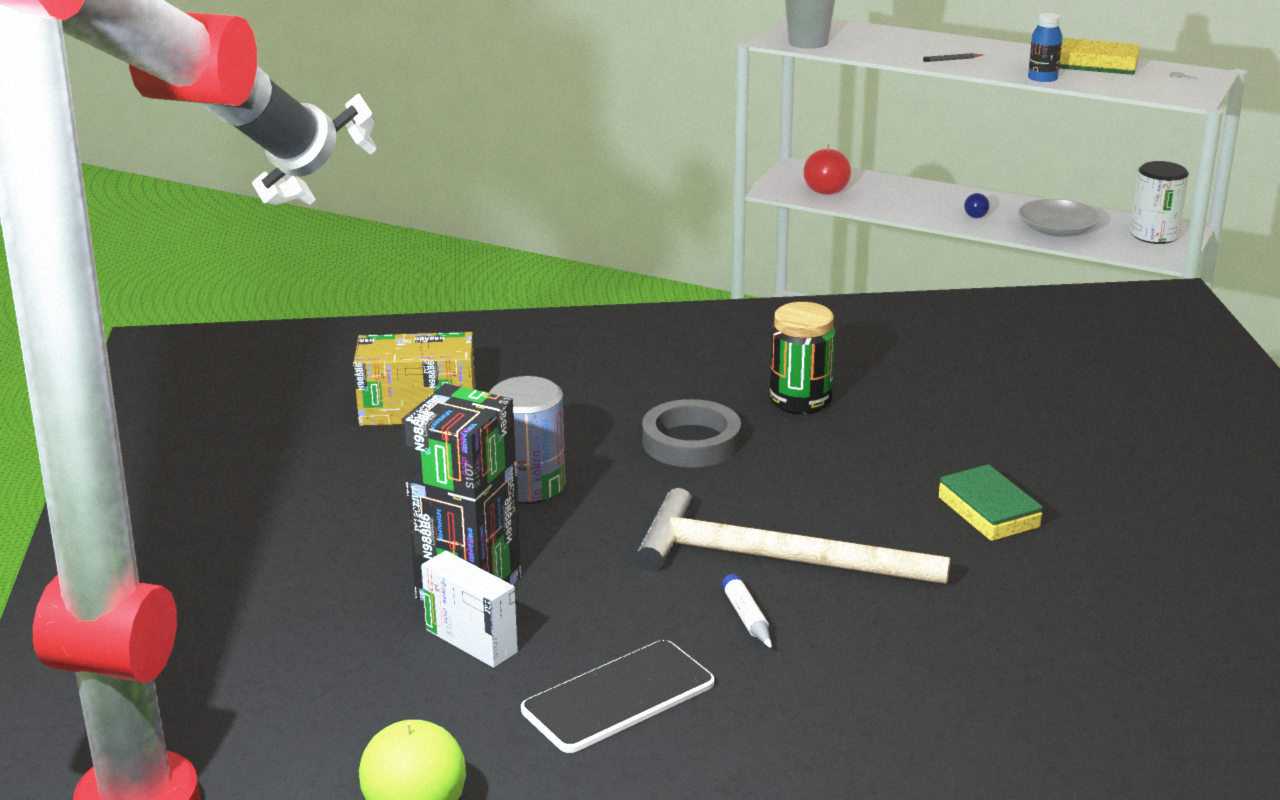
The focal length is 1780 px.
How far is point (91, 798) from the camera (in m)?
1.35
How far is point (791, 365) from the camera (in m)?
1.92
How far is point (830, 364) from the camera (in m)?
1.93
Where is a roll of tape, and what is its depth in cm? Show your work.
Position in the image: (686, 448)
Edge pixels: (642, 433), (740, 433)
Apparent size = 740 - 642 = 98 px
Physical size ~ 10.2 cm
Distance from the camera = focal length * physical size / apparent size = 1780 * 10.2 / 98 = 185.3 cm
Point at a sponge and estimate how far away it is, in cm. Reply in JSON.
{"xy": [990, 502], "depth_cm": 174.0}
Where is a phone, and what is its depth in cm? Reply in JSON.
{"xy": [616, 695], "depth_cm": 150.4}
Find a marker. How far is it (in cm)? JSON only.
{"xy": [746, 608], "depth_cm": 159.8}
